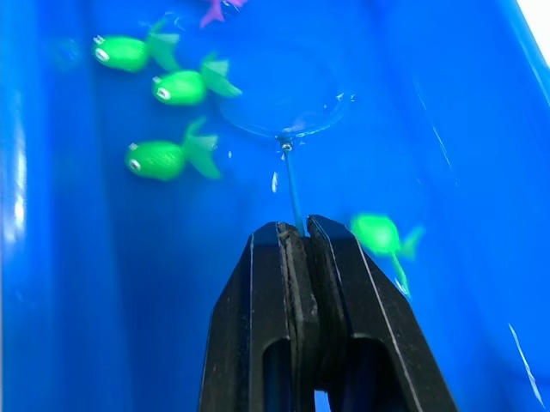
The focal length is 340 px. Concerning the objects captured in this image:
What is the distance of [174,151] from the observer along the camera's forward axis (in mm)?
150

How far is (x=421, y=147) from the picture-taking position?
18.7 cm

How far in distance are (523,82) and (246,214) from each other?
130 mm

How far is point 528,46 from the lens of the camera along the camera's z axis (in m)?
0.138

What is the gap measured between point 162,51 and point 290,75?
66mm

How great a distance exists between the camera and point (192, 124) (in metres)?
0.159

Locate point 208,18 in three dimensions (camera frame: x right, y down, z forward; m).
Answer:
(-0.035, -0.097, 0.176)

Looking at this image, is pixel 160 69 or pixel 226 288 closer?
pixel 226 288

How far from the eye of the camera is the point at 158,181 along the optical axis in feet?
0.486

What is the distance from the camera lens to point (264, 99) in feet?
0.559

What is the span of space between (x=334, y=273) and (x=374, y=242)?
0.097 m

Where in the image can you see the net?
(284, 111)

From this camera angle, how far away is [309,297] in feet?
0.213

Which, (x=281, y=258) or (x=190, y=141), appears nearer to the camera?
(x=281, y=258)

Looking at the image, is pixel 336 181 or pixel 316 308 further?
pixel 336 181

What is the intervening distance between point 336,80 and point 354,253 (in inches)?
5.61

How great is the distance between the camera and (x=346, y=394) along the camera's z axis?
0.195 feet

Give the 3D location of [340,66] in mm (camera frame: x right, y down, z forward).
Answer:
(38, -78, 192)
